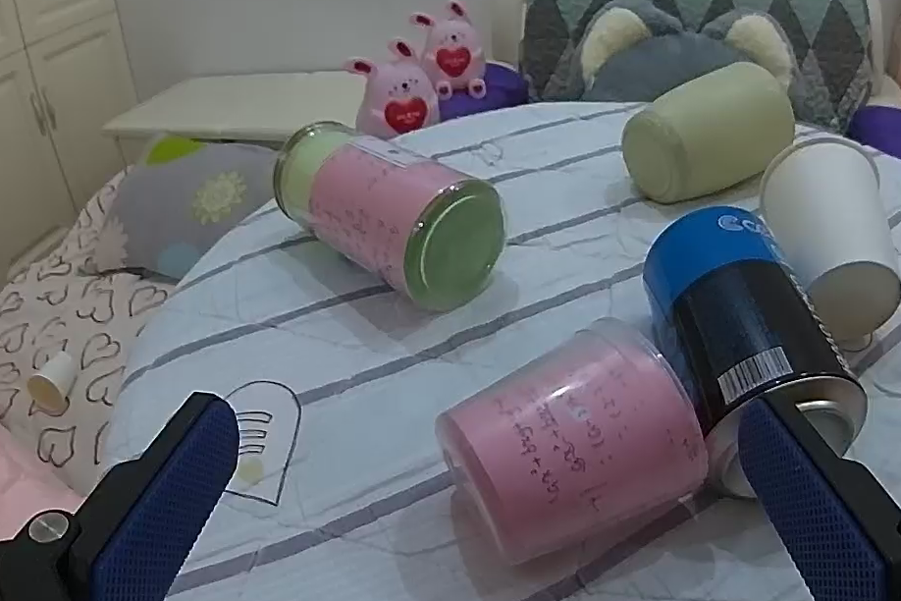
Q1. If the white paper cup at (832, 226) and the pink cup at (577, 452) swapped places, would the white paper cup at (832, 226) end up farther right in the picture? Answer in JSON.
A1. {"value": "no"}

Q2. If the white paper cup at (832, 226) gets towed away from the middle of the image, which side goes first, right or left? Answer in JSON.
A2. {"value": "right"}

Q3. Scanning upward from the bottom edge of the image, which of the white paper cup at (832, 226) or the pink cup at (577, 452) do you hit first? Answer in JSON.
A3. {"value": "the pink cup"}

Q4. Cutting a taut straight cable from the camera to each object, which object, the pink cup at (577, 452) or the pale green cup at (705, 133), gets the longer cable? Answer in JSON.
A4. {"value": "the pale green cup"}

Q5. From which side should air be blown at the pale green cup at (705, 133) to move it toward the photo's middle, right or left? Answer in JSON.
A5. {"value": "right"}

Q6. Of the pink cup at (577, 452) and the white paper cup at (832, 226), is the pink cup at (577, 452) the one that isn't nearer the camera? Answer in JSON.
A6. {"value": "no"}

